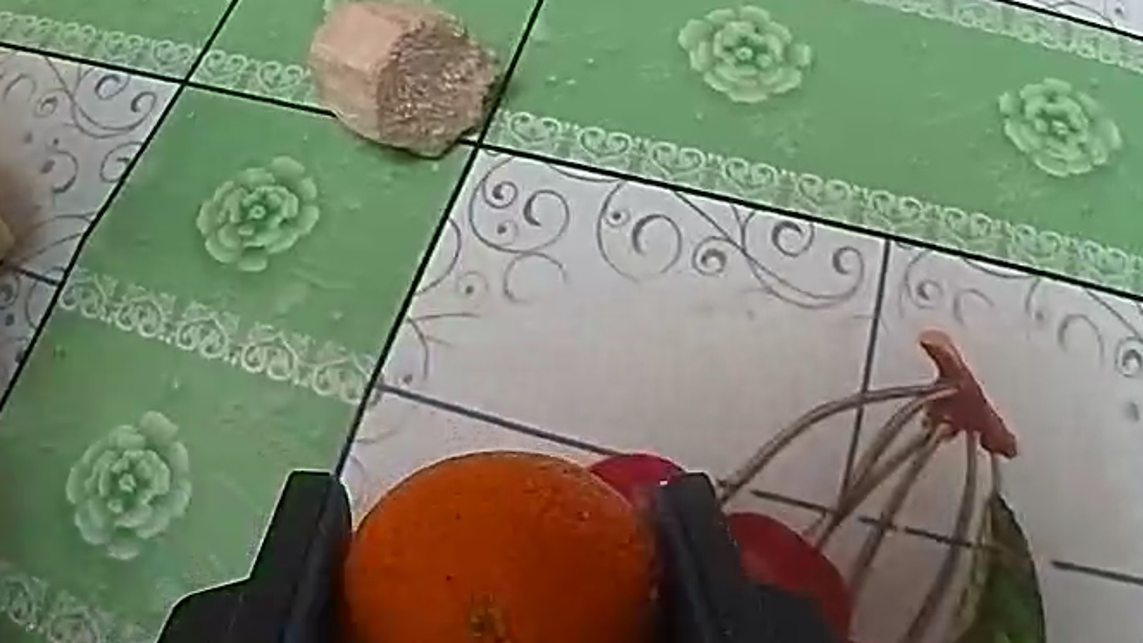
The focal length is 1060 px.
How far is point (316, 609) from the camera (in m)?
0.096
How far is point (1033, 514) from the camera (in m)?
0.128
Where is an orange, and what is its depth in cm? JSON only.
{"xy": [495, 602], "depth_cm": 9.3}
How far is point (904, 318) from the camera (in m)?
0.147
